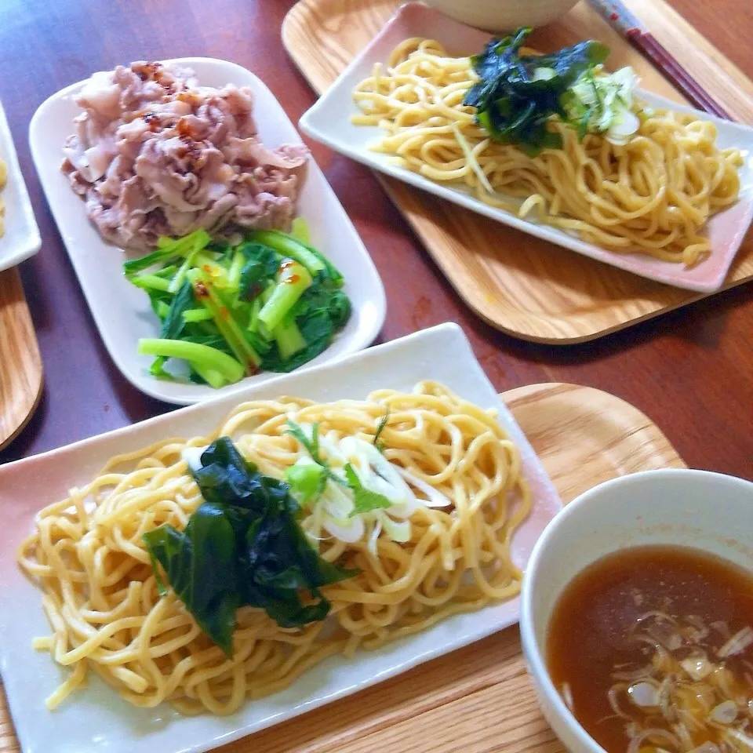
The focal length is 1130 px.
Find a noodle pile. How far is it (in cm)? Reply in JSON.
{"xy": [270, 652], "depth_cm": 43.7}
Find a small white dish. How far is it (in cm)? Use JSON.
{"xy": [132, 302], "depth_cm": 54.7}
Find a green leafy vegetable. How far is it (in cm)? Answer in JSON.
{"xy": [241, 301], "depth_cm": 54.5}
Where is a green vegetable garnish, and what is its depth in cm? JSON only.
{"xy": [241, 550], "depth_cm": 42.6}
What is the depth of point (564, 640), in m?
0.385
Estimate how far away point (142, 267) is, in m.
0.556
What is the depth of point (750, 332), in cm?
54.5
